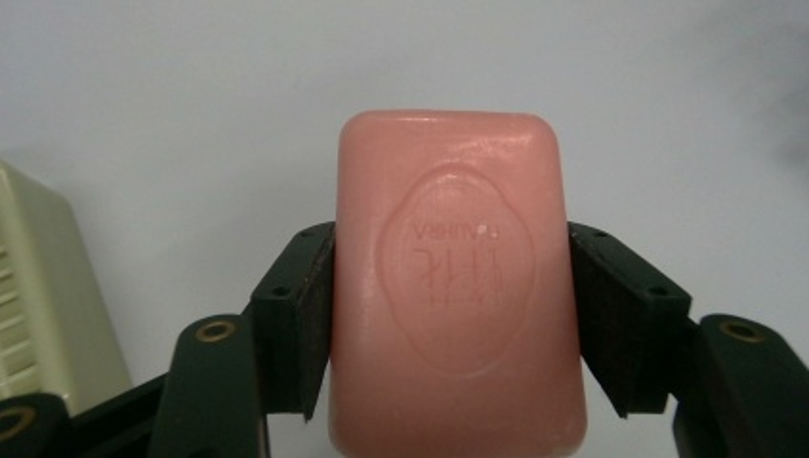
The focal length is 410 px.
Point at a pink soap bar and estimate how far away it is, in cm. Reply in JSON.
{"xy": [456, 367], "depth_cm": 7.3}
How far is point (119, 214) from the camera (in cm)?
17.5
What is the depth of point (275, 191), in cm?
18.7
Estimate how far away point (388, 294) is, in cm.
7.5
